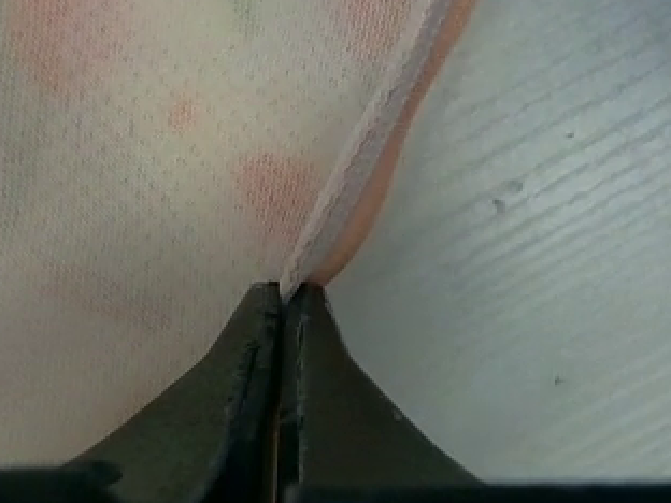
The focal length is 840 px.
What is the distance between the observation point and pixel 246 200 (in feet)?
0.480

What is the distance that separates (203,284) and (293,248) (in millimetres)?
17

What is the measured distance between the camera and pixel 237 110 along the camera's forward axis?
14.3cm

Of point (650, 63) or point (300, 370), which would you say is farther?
point (650, 63)

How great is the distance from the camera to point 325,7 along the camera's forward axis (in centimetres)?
13.9

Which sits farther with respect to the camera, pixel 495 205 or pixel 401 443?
pixel 495 205

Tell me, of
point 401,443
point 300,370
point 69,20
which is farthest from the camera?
point 69,20

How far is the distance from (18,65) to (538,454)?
118 mm

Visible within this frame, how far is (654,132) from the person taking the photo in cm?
14.9

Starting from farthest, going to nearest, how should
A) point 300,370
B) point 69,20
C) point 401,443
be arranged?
1. point 69,20
2. point 300,370
3. point 401,443

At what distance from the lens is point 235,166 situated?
0.145m

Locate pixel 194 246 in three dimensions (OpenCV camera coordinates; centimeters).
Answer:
(-2.5, -0.1, 14.8)

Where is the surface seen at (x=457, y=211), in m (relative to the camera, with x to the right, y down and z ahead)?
(0.022, -0.007, 0.153)

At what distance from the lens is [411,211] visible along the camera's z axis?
0.153 meters

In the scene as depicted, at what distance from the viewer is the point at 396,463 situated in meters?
0.078

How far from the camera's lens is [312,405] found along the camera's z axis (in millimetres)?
94

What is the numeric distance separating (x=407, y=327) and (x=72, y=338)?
61mm

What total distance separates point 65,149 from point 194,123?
0.076 ft

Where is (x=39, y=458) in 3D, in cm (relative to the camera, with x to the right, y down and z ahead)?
(-5.3, 3.7, 15.6)

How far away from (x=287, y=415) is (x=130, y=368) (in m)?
0.065

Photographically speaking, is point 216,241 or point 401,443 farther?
point 216,241

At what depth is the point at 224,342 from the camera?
0.117 metres

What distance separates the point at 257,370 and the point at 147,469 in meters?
0.030
